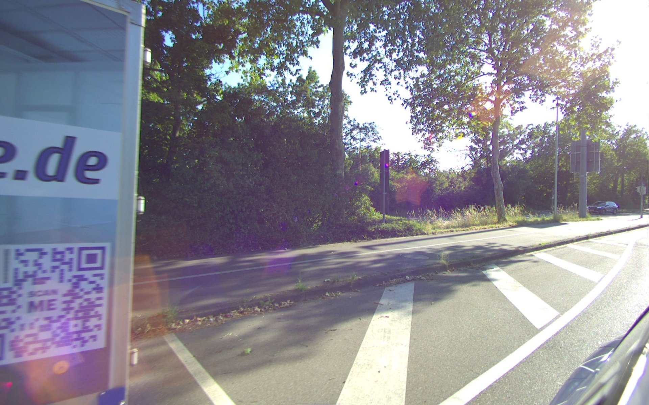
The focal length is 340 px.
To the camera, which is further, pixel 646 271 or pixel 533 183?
pixel 533 183

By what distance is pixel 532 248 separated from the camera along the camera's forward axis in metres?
10.6

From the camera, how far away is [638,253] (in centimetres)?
977

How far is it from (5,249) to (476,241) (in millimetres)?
11708

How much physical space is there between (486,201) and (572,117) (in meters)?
22.4

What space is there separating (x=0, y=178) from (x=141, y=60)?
34.3 inches

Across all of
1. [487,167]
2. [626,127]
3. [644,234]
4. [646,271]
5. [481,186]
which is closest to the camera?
[646,271]

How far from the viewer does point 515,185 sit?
4213 centimetres

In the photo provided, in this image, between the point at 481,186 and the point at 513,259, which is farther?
the point at 481,186

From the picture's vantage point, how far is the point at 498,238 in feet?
39.9

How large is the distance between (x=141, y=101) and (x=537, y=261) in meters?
9.57

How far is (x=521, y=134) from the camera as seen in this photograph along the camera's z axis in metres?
40.7

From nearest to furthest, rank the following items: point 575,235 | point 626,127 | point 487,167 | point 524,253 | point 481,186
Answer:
point 524,253
point 575,235
point 487,167
point 481,186
point 626,127

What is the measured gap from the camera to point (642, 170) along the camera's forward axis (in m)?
66.3

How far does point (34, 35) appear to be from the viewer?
5.27ft

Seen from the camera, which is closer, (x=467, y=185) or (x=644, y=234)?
(x=644, y=234)

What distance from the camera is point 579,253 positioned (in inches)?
386

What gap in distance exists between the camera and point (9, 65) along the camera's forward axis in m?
1.55

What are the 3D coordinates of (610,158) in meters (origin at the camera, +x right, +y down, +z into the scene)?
(41.35, -5.51, 47.80)

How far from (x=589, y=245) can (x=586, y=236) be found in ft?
10.3

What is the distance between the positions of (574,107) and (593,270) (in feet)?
45.2

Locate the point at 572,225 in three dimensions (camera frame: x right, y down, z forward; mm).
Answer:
(13743, 1397, 18312)

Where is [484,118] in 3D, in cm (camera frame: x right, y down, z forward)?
(921, -434, 1884)
